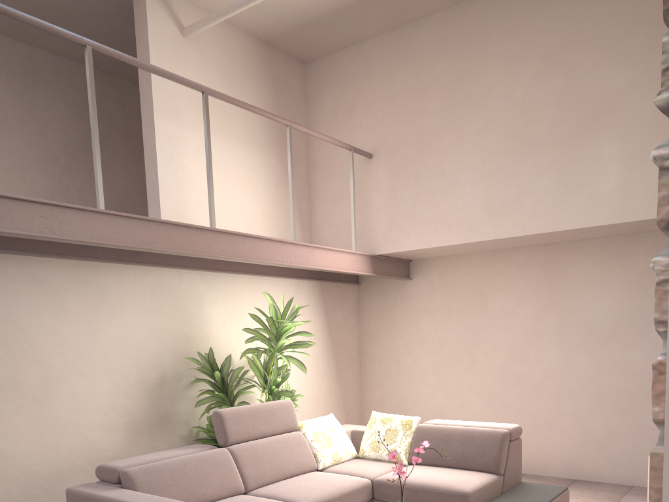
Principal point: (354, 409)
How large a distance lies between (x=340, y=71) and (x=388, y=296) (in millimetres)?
2295

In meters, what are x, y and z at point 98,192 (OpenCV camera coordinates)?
(-1.54, -1.30, 3.56)

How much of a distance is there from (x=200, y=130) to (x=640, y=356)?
4322 millimetres

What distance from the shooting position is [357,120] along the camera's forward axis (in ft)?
19.3

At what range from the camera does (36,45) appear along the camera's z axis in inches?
220

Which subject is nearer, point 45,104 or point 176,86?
point 176,86

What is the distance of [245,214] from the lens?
220 inches

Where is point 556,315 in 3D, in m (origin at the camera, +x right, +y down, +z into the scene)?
(1.92, -0.89, 5.62)

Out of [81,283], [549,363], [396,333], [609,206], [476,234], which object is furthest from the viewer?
[396,333]

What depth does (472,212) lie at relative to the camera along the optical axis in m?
5.28

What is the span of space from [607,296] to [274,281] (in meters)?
3.11

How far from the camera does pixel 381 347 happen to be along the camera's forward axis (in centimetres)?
683

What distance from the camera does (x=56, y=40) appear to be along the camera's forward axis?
217 inches

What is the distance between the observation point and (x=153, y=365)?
4.74m

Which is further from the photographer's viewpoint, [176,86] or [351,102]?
[351,102]

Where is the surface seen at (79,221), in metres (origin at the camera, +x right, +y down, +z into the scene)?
(-1.61, -1.10, 3.47)

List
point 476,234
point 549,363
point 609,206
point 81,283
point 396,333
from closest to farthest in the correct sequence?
point 81,283 → point 609,206 → point 476,234 → point 549,363 → point 396,333

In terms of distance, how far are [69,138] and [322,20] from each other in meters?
2.75

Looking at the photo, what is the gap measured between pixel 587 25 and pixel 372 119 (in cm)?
202

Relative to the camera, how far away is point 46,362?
13.3 feet

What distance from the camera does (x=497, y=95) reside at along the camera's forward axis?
198 inches

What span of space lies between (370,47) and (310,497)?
445 cm

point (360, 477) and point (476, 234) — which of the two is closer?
point (360, 477)
